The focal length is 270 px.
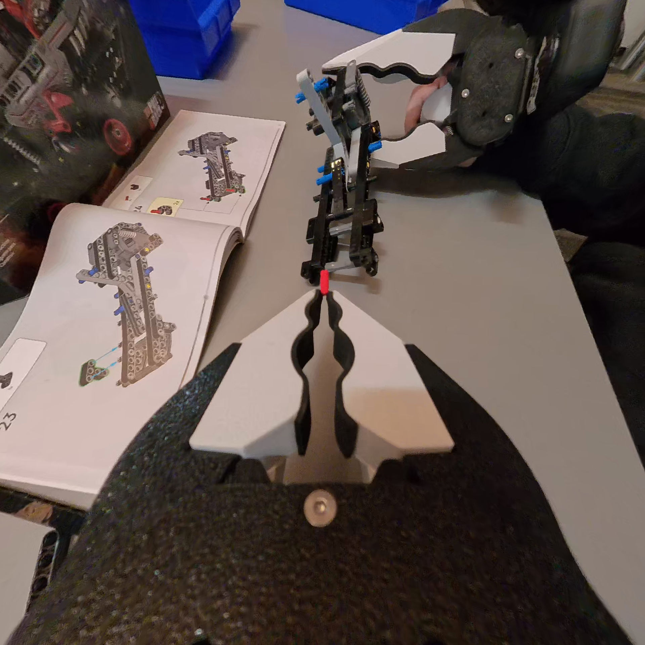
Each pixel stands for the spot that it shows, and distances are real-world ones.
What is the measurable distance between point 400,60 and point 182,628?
12.29 inches

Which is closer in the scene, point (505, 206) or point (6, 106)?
point (6, 106)

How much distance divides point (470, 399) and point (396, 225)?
0.699 ft

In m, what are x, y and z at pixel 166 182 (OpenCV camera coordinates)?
(-0.150, -0.134, 0.260)

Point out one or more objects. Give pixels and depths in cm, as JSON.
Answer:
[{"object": "red pin", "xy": [324, 281], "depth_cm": 14.7}]

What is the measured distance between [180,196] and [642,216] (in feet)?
1.457

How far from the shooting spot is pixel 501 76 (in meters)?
0.211

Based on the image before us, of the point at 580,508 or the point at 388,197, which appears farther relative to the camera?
the point at 388,197

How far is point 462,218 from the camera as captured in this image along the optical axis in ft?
0.873

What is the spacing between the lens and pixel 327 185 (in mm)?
222

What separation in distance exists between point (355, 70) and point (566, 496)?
0.313 m

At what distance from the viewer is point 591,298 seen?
0.232 metres

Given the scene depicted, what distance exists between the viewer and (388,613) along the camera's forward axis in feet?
0.127

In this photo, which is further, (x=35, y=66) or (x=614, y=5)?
(x=35, y=66)

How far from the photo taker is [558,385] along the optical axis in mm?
189

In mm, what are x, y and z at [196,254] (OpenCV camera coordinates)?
(-90, -48, 193)

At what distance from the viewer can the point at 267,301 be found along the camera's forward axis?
0.681ft

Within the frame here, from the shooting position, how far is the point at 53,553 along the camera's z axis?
0.413 ft
